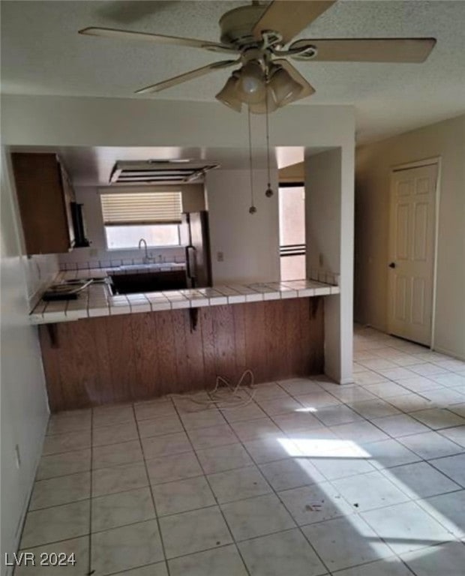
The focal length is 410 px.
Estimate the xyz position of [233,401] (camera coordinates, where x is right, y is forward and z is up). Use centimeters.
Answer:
(1, 349, -96)

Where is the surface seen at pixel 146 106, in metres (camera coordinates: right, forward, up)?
(-0.61, 2.92, 1.29)

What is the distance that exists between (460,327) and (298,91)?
3421 mm

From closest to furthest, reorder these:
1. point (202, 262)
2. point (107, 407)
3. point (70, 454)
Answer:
point (70, 454) < point (107, 407) < point (202, 262)

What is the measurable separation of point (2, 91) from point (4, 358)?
67.0 inches

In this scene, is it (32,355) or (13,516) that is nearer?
(13,516)

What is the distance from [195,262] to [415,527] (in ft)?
13.1

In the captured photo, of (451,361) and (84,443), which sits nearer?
(84,443)

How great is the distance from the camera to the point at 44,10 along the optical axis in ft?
5.42

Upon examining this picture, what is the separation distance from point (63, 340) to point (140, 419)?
0.90 metres

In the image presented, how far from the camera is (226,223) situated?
4.97 meters

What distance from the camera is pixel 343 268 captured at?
11.6 feet

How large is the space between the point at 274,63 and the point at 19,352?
6.94ft

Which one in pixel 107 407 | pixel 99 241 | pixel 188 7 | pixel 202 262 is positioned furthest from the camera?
pixel 99 241

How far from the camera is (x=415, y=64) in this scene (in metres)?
2.49

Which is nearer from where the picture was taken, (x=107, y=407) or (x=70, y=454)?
(x=70, y=454)

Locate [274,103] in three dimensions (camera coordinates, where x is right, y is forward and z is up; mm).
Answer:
(178, 1729, 778)

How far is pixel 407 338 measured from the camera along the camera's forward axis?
16.2 ft

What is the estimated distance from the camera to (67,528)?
2.10m

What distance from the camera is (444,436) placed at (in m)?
2.78

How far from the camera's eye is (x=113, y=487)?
2.40 metres

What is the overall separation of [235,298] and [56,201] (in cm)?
155

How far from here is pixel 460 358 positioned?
419cm
